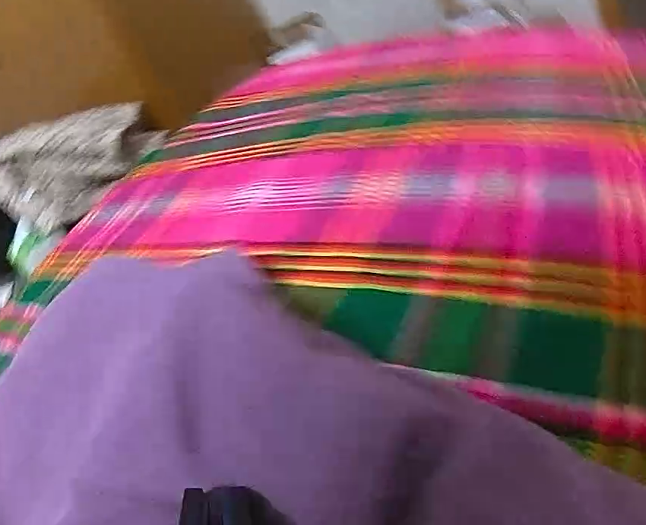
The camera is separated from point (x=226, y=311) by 0.16 meters.
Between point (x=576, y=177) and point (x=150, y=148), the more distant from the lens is point (x=150, y=148).
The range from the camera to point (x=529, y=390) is 0.14 meters.
